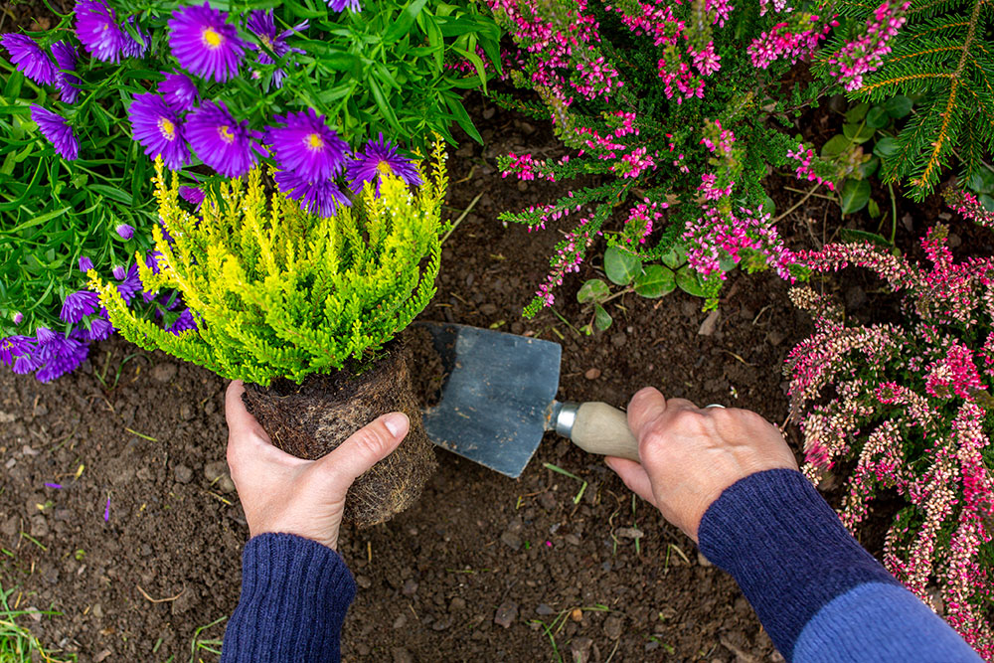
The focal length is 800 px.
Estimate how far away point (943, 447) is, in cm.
51.5
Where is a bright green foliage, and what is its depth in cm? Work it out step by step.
Location: (290, 277)
Opposite edges: (108, 307), (439, 250)
Apparent size = sqrt((439 - 108)**2 + (307 - 250)**2) = 336 px
Physical size ~ 17.5 cm
Distance from the camera = focal length * physical size / apparent size = 800 * 17.5 / 336 = 41.7 cm
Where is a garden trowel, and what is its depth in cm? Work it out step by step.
Location: (512, 402)
Opposite edges: (422, 324), (637, 451)
Apparent size = sqrt((637 - 422)**2 + (451 - 324)**2) = 250 px
Physical size ~ 17.3 cm
Distance from the camera = focal length * physical size / apparent size = 800 * 17.3 / 250 = 55.4 cm
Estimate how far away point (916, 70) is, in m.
0.466
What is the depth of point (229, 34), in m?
0.361
